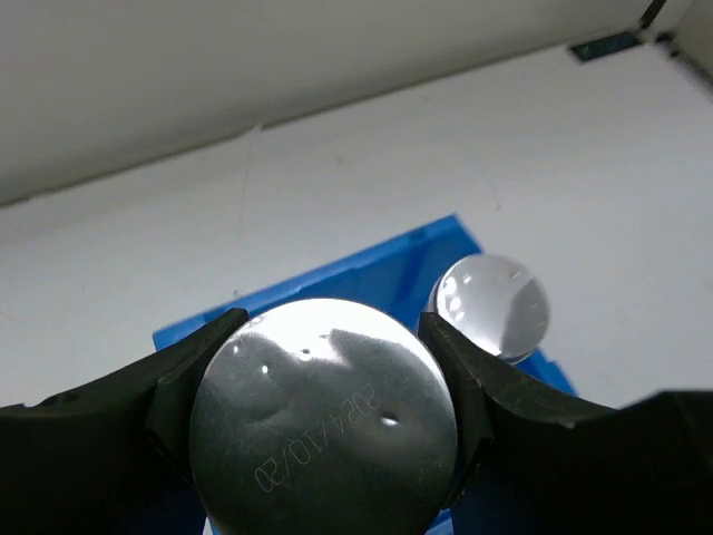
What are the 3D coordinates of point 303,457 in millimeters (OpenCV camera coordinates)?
(-9, 36, 84)

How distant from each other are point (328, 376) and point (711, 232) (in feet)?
1.64

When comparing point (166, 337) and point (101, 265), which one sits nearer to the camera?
point (166, 337)

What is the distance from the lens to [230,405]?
0.09 metres

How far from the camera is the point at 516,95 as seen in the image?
50.1cm

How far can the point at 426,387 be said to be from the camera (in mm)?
85

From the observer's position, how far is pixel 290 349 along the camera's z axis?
9.2cm

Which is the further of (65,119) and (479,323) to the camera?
(65,119)

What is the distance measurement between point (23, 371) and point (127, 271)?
0.360 feet

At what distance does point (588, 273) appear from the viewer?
40.3cm

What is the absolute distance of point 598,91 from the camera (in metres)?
0.51

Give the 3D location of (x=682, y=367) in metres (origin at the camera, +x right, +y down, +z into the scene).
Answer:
(0.283, 0.081, 0.366)

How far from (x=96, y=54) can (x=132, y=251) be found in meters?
0.16

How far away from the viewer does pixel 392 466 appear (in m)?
0.08

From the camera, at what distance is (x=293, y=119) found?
1.563 feet

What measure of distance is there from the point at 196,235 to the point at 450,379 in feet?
1.17

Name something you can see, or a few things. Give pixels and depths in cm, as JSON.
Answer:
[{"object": "silver-capped shaker", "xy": [324, 414], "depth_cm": 8.6}]

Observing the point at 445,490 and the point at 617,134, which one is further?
the point at 617,134
